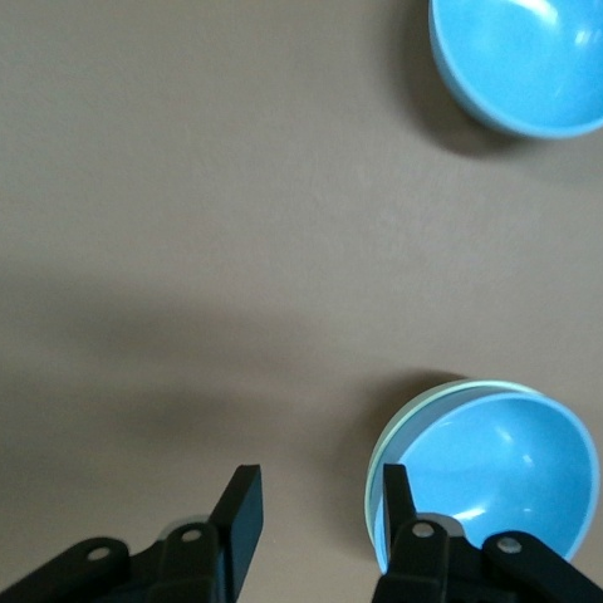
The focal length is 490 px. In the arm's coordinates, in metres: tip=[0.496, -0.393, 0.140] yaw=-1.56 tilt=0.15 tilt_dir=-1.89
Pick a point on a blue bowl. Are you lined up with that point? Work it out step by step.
Blue bowl: at (540, 68)
Spot straight below the gripper: (304, 373)
Error right in the picture ~ 0.149 m
Error up in the picture ~ 0.185 m
Picture right, in the arm's axes = (cos(yaw), sin(yaw)) = (cos(-1.56), sin(-1.56)) = (0.011, -1.000)
Picture up, in the arm's axes = (-sin(yaw), cos(yaw)) = (1.000, 0.011)
Move = error right * picture right + error up * picture up = 0.149 * (0.011, -1.000) + 0.185 * (1.000, 0.011) = (0.187, -0.147) m
New position = tip + move = (0.496, -0.393) + (0.187, -0.147) = (0.683, -0.540) m
Length of the move = sqrt(0.187**2 + (-0.147)**2) = 0.238 m
Lined up (within 0.02 m)? 0.238 >= 0.02, so no
